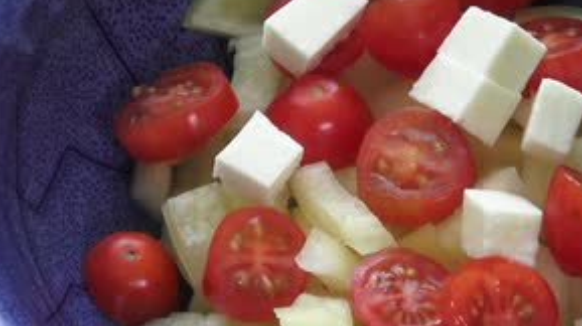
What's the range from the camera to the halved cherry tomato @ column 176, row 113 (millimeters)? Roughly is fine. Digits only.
515

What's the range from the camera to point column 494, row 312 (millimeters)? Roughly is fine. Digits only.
475

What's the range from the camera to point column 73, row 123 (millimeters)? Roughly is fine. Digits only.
520

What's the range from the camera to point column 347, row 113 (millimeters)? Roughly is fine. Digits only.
516

